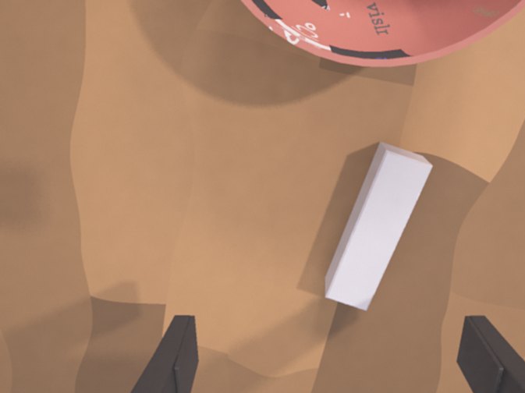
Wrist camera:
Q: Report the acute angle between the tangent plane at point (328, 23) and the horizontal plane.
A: 57°
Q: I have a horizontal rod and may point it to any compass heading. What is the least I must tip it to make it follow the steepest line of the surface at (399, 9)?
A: 48°
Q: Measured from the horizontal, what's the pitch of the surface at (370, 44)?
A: 68°
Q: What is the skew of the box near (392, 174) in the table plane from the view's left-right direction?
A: 73°
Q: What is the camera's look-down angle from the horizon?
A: 71°
